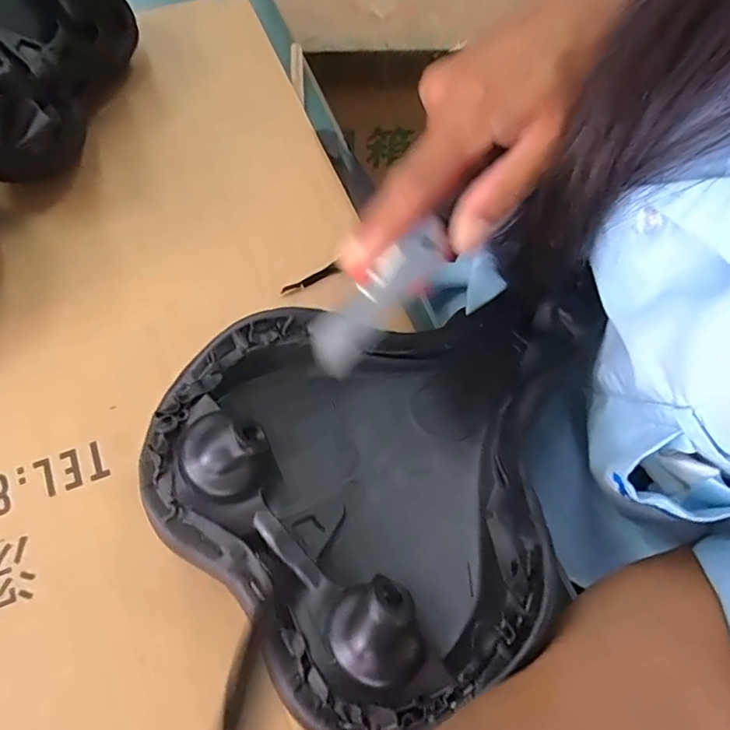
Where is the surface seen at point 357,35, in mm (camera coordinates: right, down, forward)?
(-9, -404, 668)

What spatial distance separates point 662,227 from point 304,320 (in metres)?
0.140

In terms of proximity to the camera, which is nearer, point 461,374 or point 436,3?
point 461,374

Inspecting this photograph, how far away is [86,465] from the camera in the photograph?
0.859ft

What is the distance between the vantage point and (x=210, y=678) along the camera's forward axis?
0.233 meters

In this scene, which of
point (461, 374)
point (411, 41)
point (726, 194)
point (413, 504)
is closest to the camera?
point (726, 194)

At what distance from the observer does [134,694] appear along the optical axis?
22.6 cm

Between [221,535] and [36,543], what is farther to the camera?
[36,543]

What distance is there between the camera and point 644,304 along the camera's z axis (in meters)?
0.201

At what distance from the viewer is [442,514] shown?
0.764 ft

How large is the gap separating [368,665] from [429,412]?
0.106m

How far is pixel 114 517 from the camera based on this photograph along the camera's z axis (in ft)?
0.843

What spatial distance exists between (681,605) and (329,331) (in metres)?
0.173

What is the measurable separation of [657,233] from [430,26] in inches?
24.78

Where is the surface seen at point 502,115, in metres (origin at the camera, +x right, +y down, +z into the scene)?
(0.054, -0.099, 0.216)

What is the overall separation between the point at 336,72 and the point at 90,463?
70.6cm

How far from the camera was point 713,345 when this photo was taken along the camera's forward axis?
0.563ft

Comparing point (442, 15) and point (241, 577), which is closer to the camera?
point (241, 577)

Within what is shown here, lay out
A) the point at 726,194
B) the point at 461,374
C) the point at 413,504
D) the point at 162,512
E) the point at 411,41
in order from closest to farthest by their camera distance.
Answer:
1. the point at 726,194
2. the point at 162,512
3. the point at 413,504
4. the point at 461,374
5. the point at 411,41

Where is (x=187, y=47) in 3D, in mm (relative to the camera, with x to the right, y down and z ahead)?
(-129, -231, 397)

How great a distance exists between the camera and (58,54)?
32.1 cm

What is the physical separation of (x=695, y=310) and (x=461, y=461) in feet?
0.361

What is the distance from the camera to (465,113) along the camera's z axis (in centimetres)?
21.8
